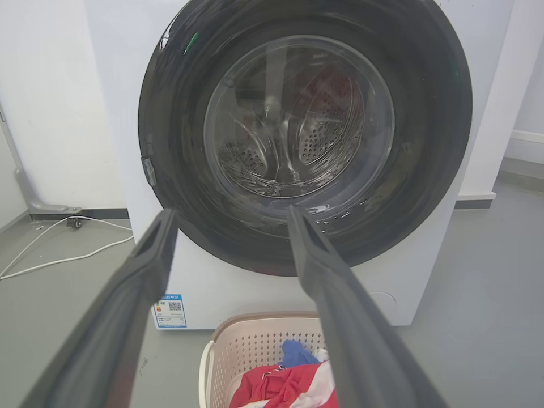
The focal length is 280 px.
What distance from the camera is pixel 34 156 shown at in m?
1.00

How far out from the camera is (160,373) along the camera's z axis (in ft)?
1.93

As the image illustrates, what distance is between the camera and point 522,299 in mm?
817

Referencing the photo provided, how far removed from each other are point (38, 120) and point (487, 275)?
163.2cm

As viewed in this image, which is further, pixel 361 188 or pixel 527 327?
pixel 527 327

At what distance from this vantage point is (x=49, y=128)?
0.96 meters

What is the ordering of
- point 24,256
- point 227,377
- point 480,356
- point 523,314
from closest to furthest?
point 227,377 → point 480,356 → point 523,314 → point 24,256

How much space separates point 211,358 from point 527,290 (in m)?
0.92

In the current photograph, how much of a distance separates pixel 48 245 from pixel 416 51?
1.27 metres

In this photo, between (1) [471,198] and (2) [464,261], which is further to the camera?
(1) [471,198]

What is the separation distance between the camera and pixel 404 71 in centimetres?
39.5

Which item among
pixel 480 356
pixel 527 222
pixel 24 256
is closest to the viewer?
pixel 480 356

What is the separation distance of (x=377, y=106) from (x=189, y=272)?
0.47 meters

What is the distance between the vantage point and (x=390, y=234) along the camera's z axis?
0.50 meters

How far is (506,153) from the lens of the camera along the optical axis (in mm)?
1623

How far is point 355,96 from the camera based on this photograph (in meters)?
0.46

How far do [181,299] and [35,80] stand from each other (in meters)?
0.95

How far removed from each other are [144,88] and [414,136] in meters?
0.41

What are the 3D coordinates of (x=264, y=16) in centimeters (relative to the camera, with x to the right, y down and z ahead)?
(-1.0, -24.5, 35.3)

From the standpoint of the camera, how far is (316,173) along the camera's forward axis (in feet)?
1.77

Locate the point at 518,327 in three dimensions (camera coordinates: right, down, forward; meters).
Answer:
(0.619, 0.310, 0.732)

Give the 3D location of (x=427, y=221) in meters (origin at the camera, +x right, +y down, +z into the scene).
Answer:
(0.292, 0.034, 0.552)

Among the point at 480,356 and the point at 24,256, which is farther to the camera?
the point at 24,256
